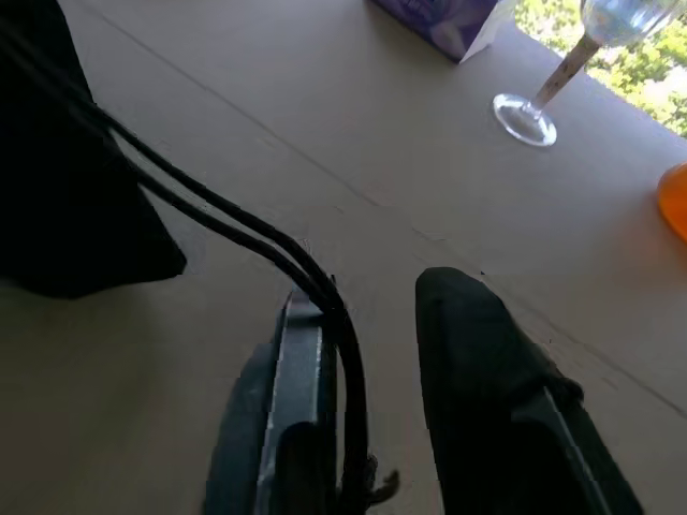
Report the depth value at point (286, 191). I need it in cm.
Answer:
24
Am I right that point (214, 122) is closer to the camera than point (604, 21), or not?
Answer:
Yep
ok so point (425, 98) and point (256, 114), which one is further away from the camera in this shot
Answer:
point (425, 98)
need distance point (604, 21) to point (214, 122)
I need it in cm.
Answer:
29
